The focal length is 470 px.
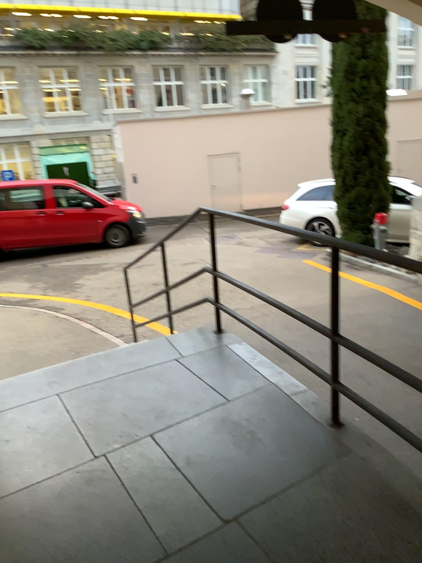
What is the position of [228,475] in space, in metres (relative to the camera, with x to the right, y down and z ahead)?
(0.08, 0.86, 2.00)

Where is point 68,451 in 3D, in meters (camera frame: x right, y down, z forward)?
(-0.68, 0.85, 2.25)

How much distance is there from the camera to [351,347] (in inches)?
82.5

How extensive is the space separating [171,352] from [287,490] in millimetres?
1488

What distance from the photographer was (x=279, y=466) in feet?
6.66

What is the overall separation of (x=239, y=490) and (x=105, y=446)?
2.36 ft

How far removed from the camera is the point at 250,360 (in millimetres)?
2984

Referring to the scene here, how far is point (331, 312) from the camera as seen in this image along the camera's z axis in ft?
6.99

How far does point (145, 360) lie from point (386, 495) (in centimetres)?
174

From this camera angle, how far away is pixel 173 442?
2254 millimetres

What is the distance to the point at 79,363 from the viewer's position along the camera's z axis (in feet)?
10.3

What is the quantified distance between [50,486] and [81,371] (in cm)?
106

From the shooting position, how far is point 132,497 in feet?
6.31

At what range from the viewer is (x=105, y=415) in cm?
252

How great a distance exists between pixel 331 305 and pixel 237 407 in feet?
2.63

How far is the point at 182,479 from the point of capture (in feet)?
6.56

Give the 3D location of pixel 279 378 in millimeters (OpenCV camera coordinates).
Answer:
(408, 607, 2748)

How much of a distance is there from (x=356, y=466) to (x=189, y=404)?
945 mm
